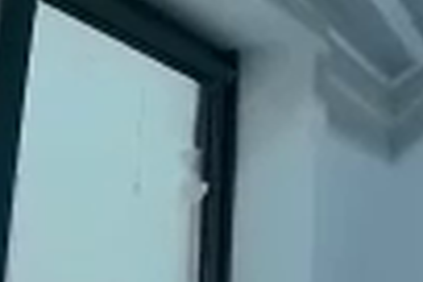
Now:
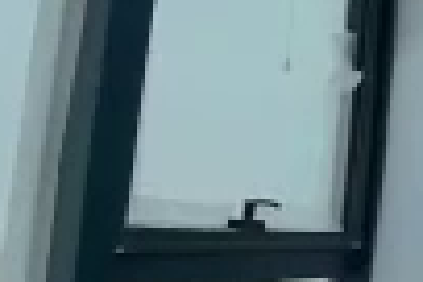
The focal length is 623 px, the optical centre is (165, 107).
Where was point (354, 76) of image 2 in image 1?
[202, 187]
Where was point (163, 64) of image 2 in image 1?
[28, 197]
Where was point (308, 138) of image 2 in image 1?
[161, 247]
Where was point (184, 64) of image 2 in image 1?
[47, 195]
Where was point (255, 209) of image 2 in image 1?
out of view
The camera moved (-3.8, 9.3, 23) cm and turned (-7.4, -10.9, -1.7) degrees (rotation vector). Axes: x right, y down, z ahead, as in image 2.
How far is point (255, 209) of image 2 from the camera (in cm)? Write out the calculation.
Match in image 1: out of view, so can't triangulate
Depth ≈ 131.5 cm
